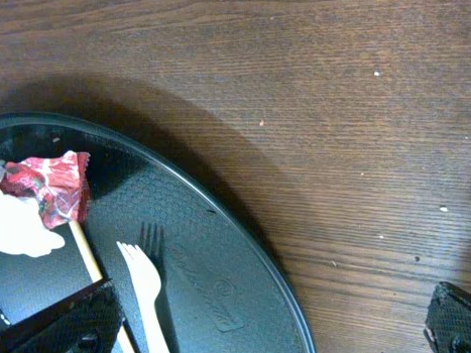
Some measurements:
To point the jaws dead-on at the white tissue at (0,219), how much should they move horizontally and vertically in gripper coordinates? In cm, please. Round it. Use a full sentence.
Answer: To center the white tissue at (0,219) on the tool axis, the gripper moves 20 cm left and 6 cm down.
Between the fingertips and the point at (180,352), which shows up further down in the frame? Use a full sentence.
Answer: In the frame, the point at (180,352) appears further down.
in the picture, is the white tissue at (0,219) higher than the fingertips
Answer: Yes.
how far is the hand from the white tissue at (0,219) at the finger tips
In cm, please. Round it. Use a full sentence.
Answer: The distance separating the white tissue at (0,219) from the fingertips is 25 cm.
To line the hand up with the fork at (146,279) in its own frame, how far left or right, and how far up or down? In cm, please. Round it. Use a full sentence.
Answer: To center the fork at (146,279) on the tool axis, the gripper moves 10 cm left and 11 cm down.
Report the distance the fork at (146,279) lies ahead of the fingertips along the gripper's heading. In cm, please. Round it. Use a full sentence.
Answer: Measured along the approach axis, the fingertips are short of the fork at (146,279) by 12 cm.
